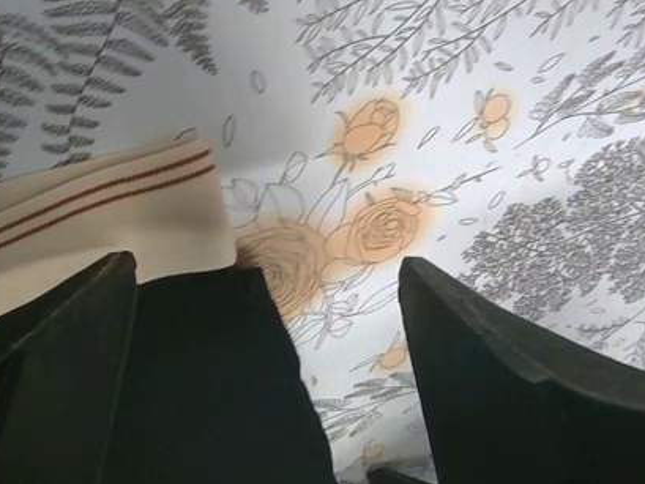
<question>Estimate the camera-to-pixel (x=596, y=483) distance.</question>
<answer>Roughly 6.5 cm.</answer>
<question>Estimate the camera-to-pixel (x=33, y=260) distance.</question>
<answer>Roughly 15.4 cm.</answer>
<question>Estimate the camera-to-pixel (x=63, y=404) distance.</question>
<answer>Roughly 10.1 cm.</answer>
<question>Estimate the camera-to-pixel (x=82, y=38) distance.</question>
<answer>Roughly 13.1 cm.</answer>
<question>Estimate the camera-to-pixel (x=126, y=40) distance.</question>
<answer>Roughly 13.5 cm.</answer>
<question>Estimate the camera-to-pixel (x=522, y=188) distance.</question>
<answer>Roughly 22.3 cm.</answer>
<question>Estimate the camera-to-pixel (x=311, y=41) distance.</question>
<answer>15.5 cm, roughly.</answer>
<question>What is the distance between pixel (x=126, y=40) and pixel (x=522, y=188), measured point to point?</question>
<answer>Best guess: 14.7 cm.</answer>
